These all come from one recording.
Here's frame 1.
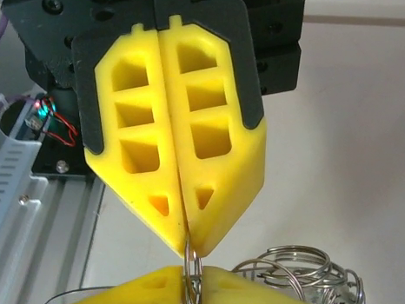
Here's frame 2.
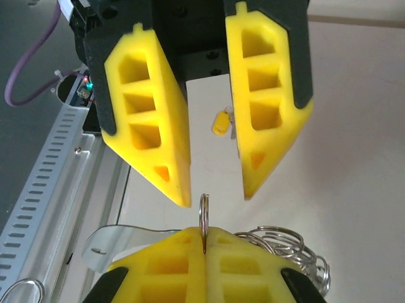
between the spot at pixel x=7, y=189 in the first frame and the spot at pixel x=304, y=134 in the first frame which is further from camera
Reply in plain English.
Between the spot at pixel x=7, y=189 in the first frame and the spot at pixel x=304, y=134 in the first frame, the greater distance from the camera belongs to the spot at pixel x=304, y=134 in the first frame.
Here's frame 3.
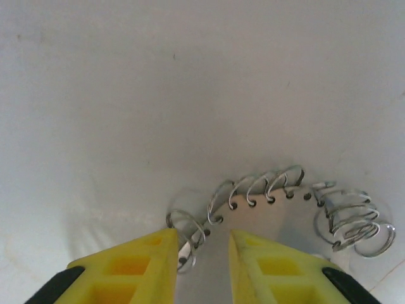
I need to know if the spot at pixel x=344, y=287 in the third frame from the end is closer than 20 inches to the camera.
yes
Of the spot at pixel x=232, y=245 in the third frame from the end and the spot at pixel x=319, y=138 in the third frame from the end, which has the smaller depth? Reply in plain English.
Measured from the camera, the closer of the spot at pixel x=232, y=245 in the third frame from the end and the spot at pixel x=319, y=138 in the third frame from the end is the spot at pixel x=232, y=245 in the third frame from the end.
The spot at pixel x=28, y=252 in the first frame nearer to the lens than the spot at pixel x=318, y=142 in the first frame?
yes
